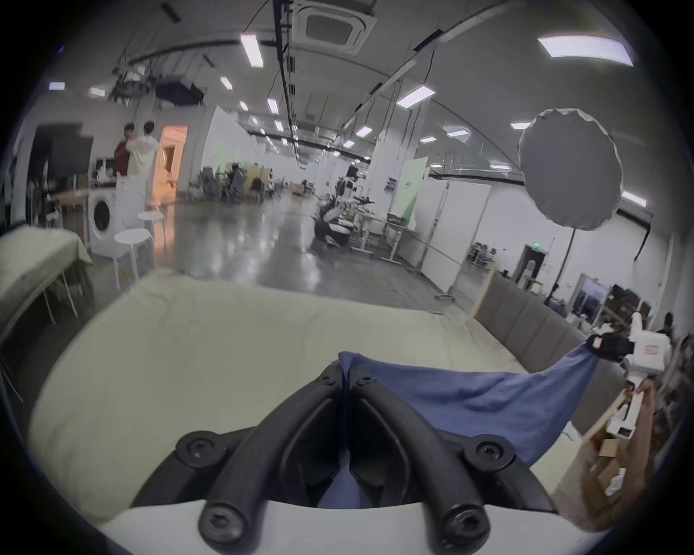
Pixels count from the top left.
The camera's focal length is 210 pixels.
Between point (340, 289) and point (504, 201), the lens is nearest to point (340, 289).
Comparing point (468, 164) with point (285, 333), the nearer to the camera is point (285, 333).
In camera coordinates, point (222, 194) has a depth of 17.4 ft.
